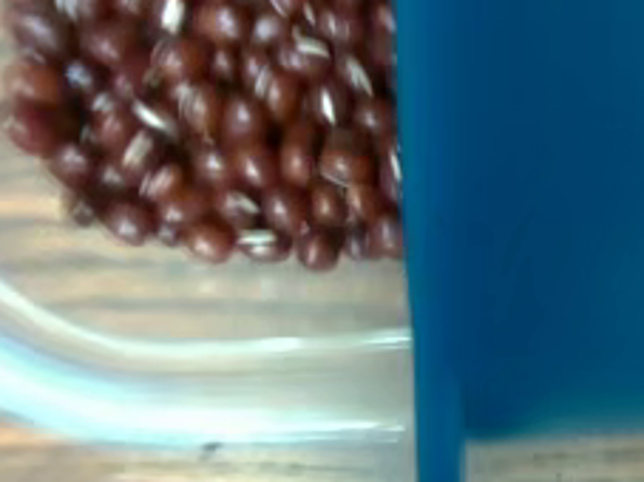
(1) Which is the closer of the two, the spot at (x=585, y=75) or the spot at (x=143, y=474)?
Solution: The spot at (x=585, y=75).
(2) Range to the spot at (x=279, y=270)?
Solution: 17.6 cm.
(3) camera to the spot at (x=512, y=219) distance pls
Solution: 14.9 cm.
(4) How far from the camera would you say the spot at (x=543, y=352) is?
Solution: 15.6 cm.
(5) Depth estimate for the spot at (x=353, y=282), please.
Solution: 17.4 cm.
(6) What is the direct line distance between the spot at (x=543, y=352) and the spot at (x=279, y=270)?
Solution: 5.2 cm.
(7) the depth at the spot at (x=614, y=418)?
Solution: 16.4 cm.
